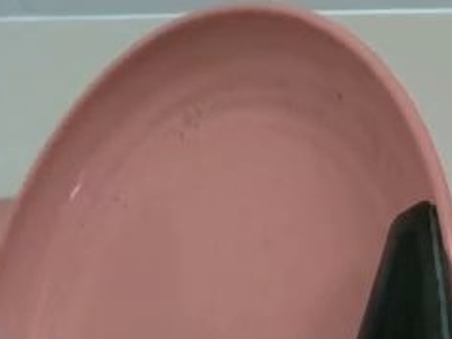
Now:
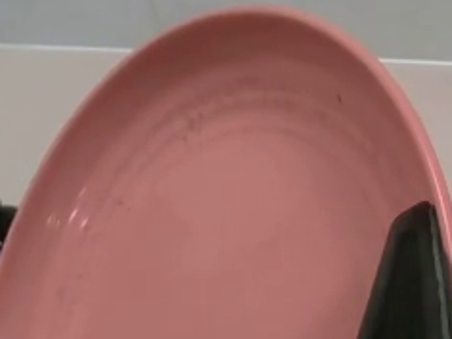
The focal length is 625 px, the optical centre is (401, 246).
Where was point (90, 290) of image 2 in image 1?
moved
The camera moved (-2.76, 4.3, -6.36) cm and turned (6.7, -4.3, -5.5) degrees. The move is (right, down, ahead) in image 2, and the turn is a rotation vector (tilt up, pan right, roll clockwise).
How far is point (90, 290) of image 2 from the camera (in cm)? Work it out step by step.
Same point in image 1: it moved, so can't triangulate
Estimated depth ≈ 19.9 cm
